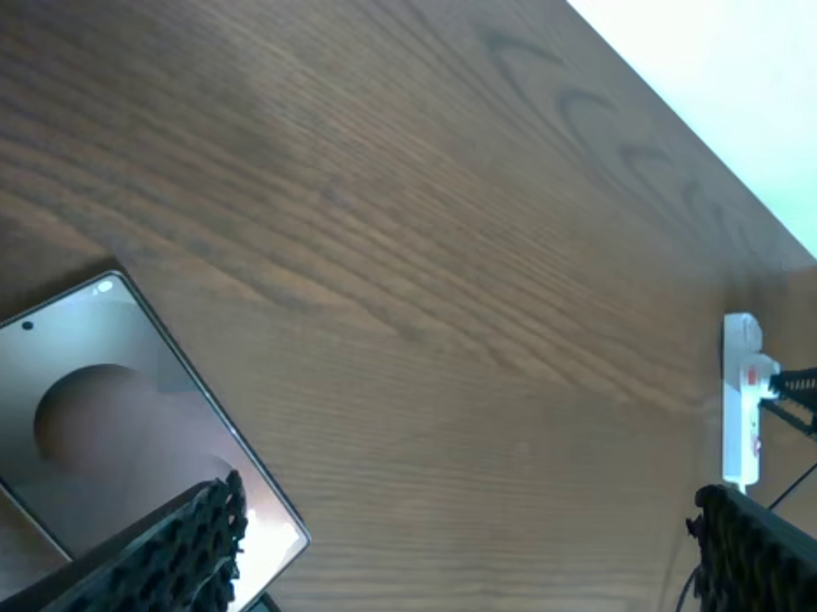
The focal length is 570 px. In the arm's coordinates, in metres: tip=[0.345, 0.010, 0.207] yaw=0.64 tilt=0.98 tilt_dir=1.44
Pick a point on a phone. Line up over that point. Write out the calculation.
Phone: pixel (69, 396)
Spot straight below the gripper: (128, 454)
Gap right in the image ~ -0.023 m
Gap up in the image ~ 0.024 m
Image right, in the arm's axes = (cos(yaw), sin(yaw)) = (cos(0.64), sin(0.64)) = (0.802, 0.597)
Image up, in the arm's axes = (-sin(yaw), cos(yaw)) = (-0.597, 0.802)
Move = gap right * image right + gap up * image up = -0.023 * (0.802, 0.597) + 0.024 * (-0.597, 0.802) = (-0.033, 0.006) m
Target = tip + move = (0.345, 0.010) + (-0.033, 0.006) = (0.312, 0.016) m
Length of the move = sqrt((-0.033)**2 + 0.006**2) = 0.034 m
Lined up to begin with (within 0.02 m)? 0.034 >= 0.02, so no
